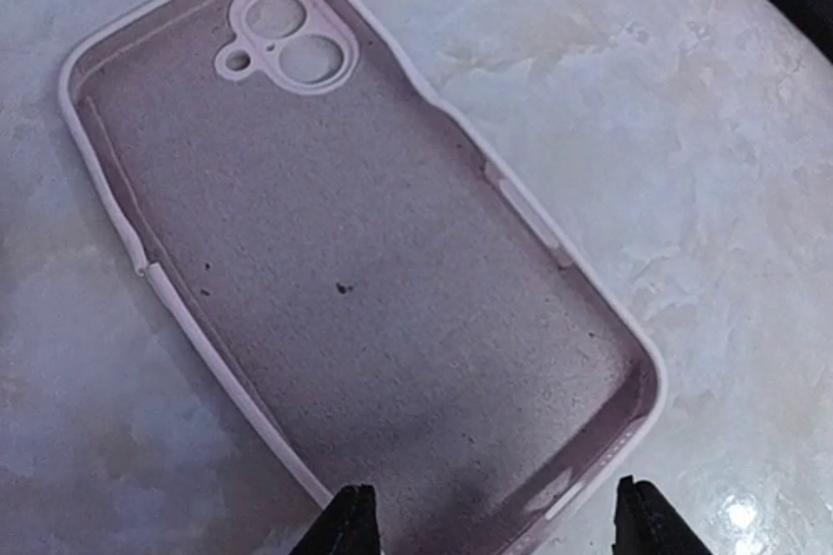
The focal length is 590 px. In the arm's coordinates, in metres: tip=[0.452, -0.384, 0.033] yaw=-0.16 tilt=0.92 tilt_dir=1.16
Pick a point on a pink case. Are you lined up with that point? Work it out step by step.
Pink case: pixel (415, 343)
Going straight down, the gripper lands at: (466, 505)
Gap right in the image ≈ -0.012 m
Gap up in the image ≈ 0.035 m
Image right, in the arm's axes = (cos(yaw), sin(yaw)) = (cos(-0.16), sin(-0.16)) = (0.987, -0.159)
Image up, in the arm's axes = (-sin(yaw), cos(yaw)) = (0.159, 0.987)
Move = gap right × image right + gap up × image up = -0.012 × (0.987, -0.159) + 0.035 × (0.159, 0.987) = (-0.006, 0.036) m
New position = tip + move = (0.452, -0.384) + (-0.006, 0.036) = (0.446, -0.348) m
Length of the move = √((-0.006)² + 0.036²) = 0.036 m
Lined up (within 0.02 m)? 0.036 ≥ 0.02, so no
